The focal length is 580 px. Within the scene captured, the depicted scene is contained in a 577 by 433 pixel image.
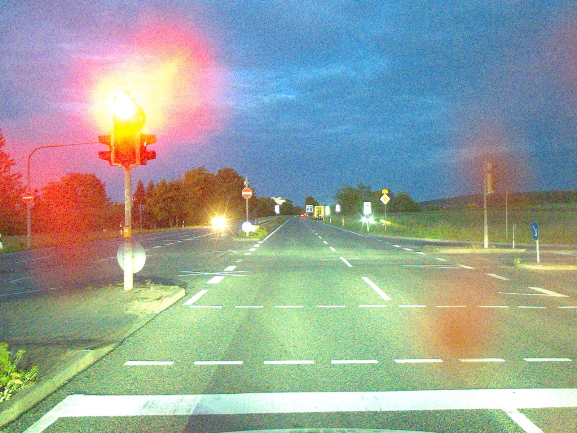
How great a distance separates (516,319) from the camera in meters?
8.67

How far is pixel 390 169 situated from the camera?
45.6 metres

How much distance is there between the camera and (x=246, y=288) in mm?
12302

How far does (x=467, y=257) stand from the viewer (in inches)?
870

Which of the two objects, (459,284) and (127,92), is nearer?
(127,92)

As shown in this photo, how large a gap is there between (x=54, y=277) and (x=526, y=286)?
38.4ft

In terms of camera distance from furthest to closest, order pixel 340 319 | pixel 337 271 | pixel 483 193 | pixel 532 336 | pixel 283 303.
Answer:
pixel 483 193 → pixel 337 271 → pixel 283 303 → pixel 340 319 → pixel 532 336

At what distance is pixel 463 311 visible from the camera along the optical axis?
9399 mm

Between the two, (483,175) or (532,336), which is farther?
(483,175)

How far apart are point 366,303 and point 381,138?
36376 millimetres

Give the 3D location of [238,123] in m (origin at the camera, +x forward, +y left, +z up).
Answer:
(34.85, 2.97, 5.29)

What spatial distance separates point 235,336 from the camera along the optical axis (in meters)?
7.50

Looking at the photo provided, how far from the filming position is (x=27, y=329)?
7.79m

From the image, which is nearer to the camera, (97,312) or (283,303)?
(97,312)

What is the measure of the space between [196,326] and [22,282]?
827 cm

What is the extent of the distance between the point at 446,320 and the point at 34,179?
105 feet

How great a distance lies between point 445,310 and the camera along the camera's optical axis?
9445 millimetres

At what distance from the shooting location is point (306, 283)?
13.2 meters

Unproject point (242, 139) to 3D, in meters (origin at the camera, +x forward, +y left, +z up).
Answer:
(34.69, 2.75, 4.37)

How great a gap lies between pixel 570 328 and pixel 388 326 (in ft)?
8.23

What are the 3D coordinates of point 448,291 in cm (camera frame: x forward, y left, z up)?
(1179, -325, -145)

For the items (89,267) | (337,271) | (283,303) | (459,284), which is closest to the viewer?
(283,303)

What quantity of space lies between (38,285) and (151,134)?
5376 millimetres
